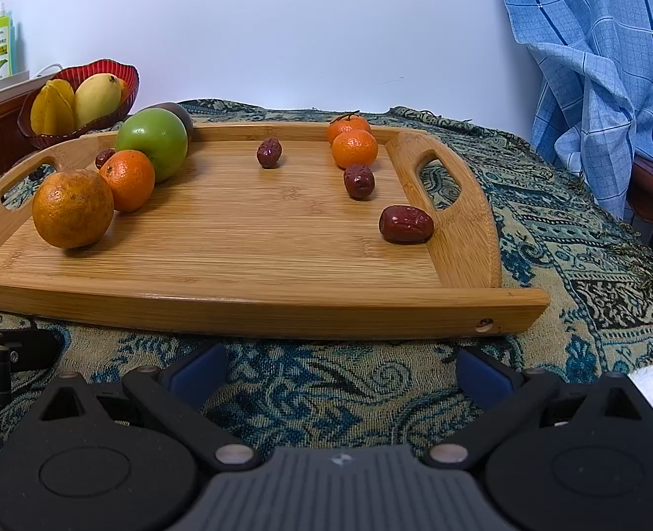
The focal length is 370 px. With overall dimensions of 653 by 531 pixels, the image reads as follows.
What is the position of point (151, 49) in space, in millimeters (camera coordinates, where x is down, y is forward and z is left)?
(-428, 582, 357)

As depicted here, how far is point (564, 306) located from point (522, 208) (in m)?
0.123

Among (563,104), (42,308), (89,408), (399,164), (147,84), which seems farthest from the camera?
(147,84)

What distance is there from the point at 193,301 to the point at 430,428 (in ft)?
0.347

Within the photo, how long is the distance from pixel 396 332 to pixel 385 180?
15.6 centimetres

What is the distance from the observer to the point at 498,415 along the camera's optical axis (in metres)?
0.065

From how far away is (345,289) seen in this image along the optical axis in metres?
0.146

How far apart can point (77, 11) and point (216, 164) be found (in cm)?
68.4

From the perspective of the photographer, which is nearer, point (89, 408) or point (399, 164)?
point (89, 408)

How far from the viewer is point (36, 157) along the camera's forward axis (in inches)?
9.73

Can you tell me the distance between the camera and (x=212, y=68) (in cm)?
61.4

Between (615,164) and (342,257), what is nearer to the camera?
(342,257)

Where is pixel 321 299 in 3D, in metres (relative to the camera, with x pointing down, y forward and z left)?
(0.013, 0.141, 0.002)

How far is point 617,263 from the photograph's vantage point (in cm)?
22.3

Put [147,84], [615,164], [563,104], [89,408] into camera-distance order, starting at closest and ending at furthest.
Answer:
1. [89,408]
2. [615,164]
3. [563,104]
4. [147,84]

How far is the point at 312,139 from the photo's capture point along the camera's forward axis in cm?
34.1

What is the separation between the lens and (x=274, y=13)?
55.7cm

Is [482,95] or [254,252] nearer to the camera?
[254,252]

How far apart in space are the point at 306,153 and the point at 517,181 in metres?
0.215

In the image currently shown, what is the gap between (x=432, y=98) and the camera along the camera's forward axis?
0.643m

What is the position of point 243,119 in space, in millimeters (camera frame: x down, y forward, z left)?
(-198, 466, 115)

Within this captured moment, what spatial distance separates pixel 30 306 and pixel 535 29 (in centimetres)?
76.3

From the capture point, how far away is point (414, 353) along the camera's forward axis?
155mm
